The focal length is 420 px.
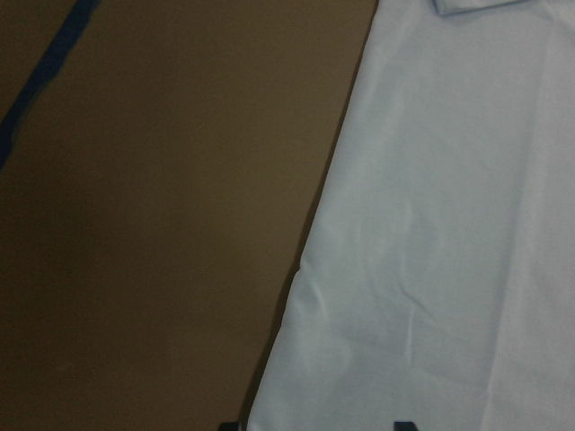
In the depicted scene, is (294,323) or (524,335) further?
(524,335)

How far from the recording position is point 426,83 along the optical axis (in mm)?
274

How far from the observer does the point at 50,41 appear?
0.673ft

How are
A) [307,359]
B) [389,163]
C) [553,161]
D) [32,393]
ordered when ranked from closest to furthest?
1. [32,393]
2. [307,359]
3. [389,163]
4. [553,161]

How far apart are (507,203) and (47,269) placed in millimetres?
275

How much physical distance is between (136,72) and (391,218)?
164 mm

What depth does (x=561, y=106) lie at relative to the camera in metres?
0.31

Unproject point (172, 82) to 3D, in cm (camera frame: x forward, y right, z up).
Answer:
(22.1, -6.1, 7.2)

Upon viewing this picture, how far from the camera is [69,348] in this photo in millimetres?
198

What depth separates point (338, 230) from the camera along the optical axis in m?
0.24

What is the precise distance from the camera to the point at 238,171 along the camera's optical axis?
227mm

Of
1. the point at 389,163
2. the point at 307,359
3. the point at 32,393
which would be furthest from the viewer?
the point at 389,163

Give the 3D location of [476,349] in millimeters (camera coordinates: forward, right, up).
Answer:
(256, 116, -81)

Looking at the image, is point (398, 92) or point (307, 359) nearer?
point (307, 359)

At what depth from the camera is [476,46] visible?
29.2 cm

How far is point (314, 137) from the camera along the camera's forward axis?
24.4 centimetres

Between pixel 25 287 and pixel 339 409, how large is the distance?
0.17 metres

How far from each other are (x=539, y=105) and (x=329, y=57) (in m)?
0.17

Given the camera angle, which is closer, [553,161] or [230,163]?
[230,163]

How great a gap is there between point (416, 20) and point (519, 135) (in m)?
0.11

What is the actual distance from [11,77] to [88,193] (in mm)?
65

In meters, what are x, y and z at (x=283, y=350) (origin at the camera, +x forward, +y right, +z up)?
(0.229, -0.002, -0.073)

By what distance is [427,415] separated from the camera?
0.24 meters
